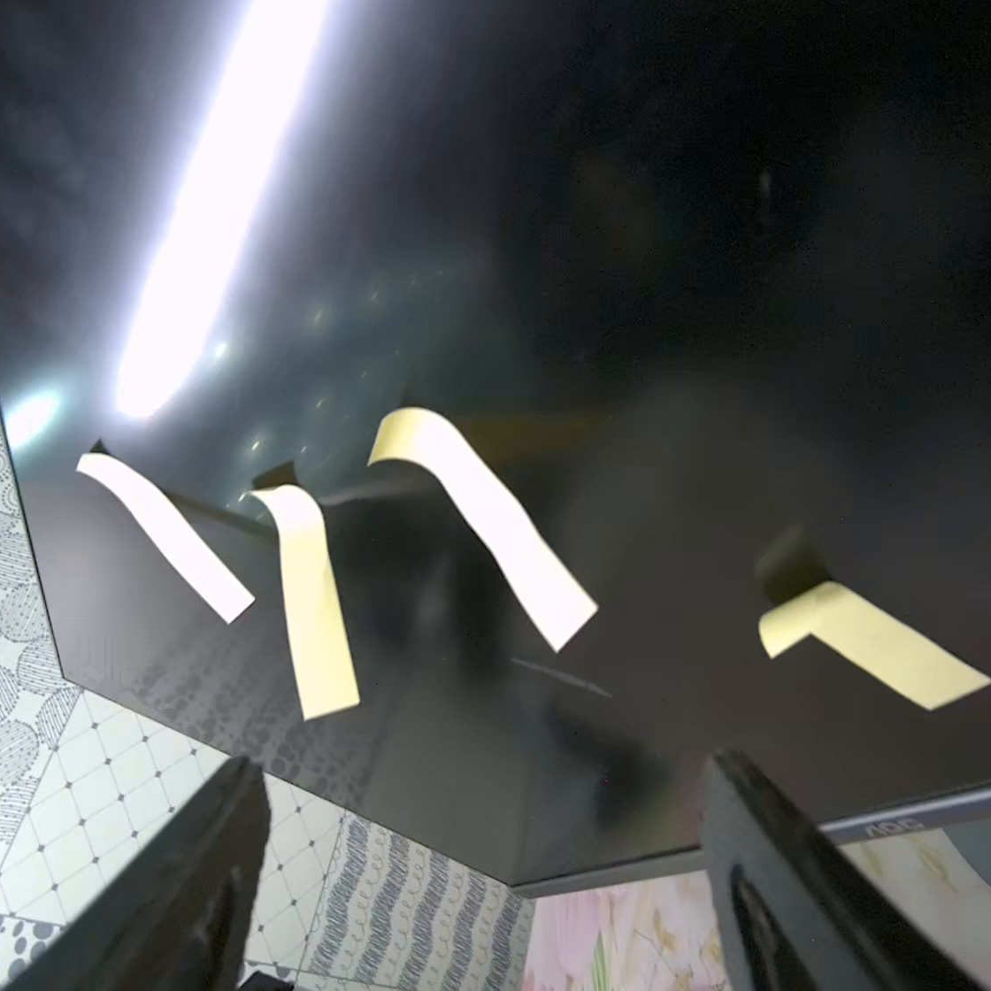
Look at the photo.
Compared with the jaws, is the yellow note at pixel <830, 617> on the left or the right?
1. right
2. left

1

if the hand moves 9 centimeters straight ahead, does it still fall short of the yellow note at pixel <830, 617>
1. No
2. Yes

1

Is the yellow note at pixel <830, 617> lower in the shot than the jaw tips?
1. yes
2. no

2

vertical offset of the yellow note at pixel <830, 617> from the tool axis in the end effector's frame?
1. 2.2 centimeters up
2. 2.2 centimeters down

2

